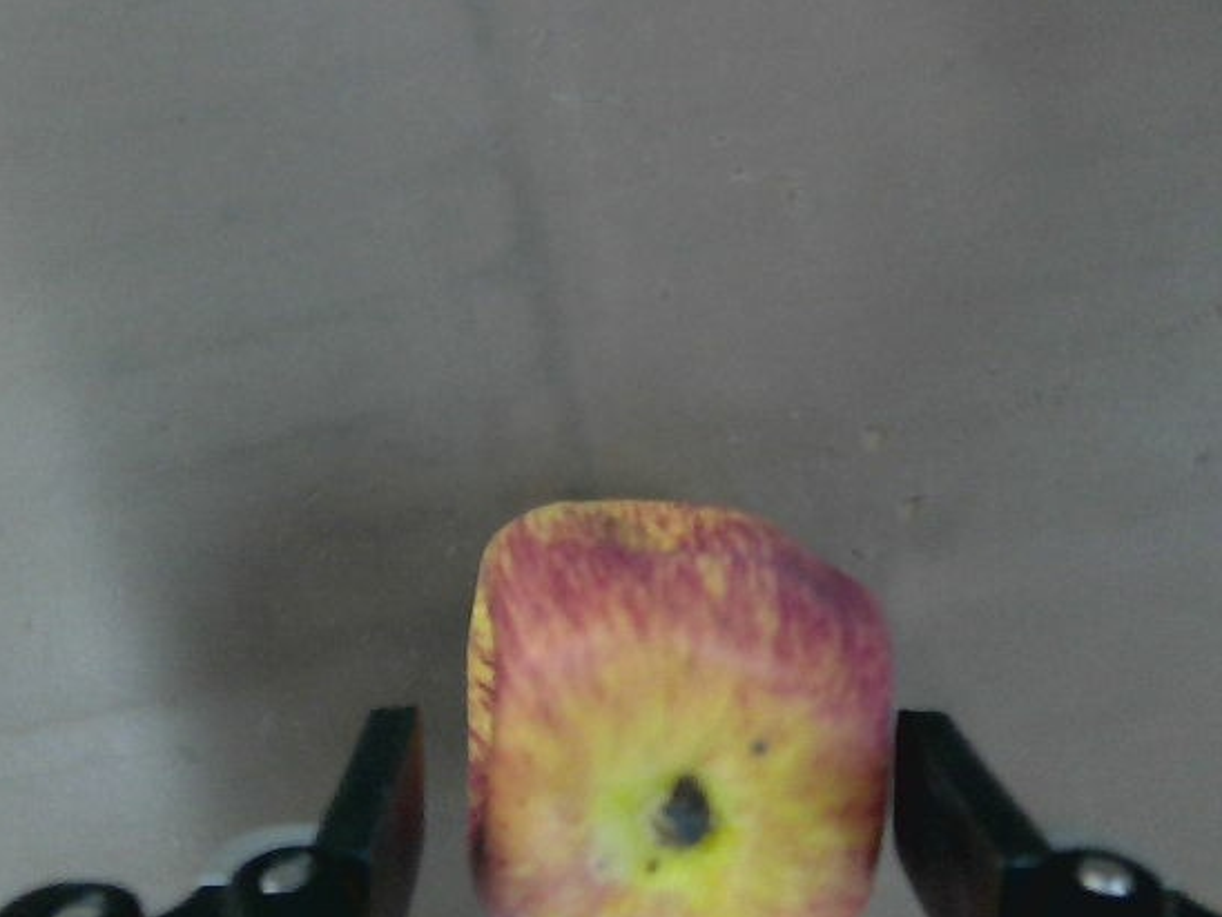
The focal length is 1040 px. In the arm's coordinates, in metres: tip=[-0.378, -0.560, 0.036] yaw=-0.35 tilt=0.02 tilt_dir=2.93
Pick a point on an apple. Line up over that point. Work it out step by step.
Apple: pixel (679, 677)
Where the gripper would land: (642, 673)
Gap right in the picture ≈ 0.003 m
Gap up in the picture ≈ 0.012 m
Picture right, in the arm's axes = (cos(yaw), sin(yaw)) = (cos(-0.35), sin(-0.35)) = (0.939, -0.343)
Picture up, in the arm's axes = (-sin(yaw), cos(yaw)) = (0.343, 0.939)
Move = gap right * picture right + gap up * picture up = 0.003 * (0.939, -0.343) + 0.012 * (0.343, 0.939) = (0.007, 0.010) m
New position = tip + move = (-0.378, -0.560) + (0.007, 0.010) = (-0.371, -0.550) m
Distance to move = sqrt(0.007^2 + 0.010^2) = 0.012 m
Lined up before the move (within 0.02 m)? 0.012 < 0.02, so yes
